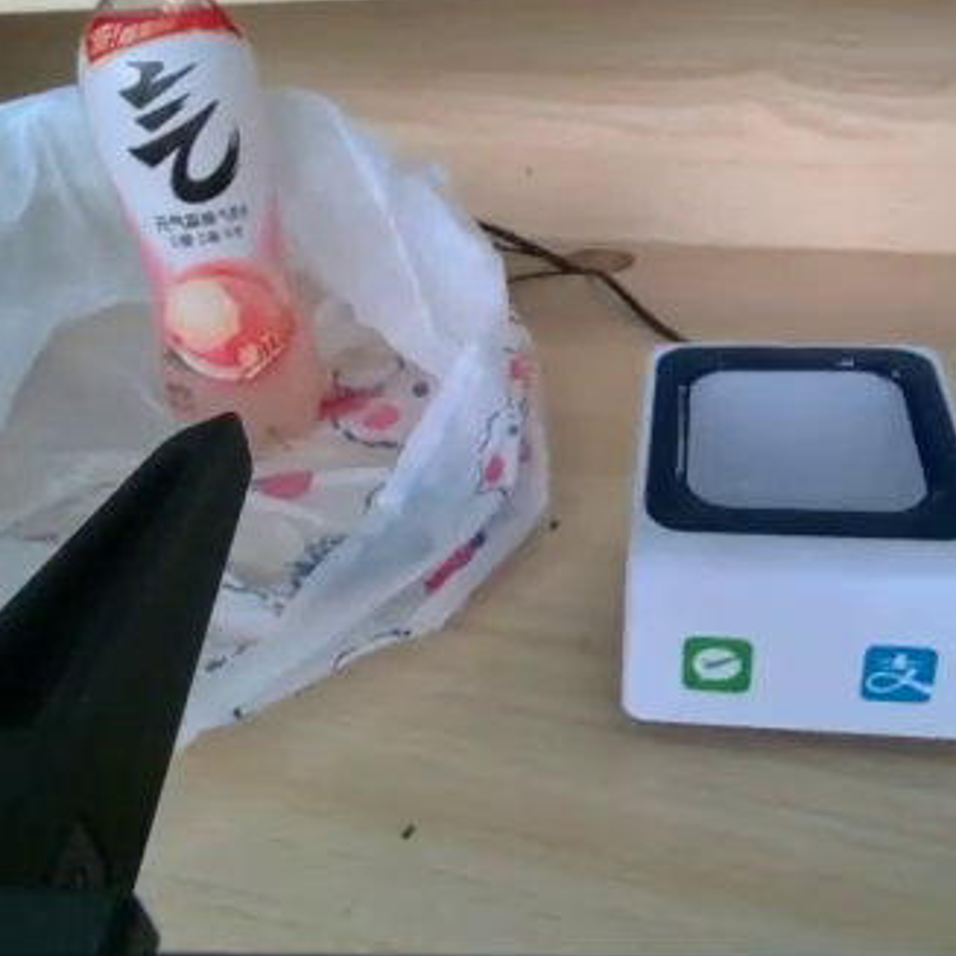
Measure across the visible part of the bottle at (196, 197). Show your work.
Physical span: about 5.5 cm
Edges: (129, 214), (273, 178)
Span in pixels = sqrt((273 - 129)^2 + (214 - 178)^2) = 148 px
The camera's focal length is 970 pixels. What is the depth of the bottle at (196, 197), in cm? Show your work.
Distance = focal length * physical span / span in pixels = 970 * 5.5 / 148 = 36.0 cm
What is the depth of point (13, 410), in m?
0.419
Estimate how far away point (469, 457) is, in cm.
35.5
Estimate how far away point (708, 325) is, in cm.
51.5
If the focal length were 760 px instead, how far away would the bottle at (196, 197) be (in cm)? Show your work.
Distance = focal length * physical span / span in pixels = 760 * 5.5 / 148 = 28.2 cm
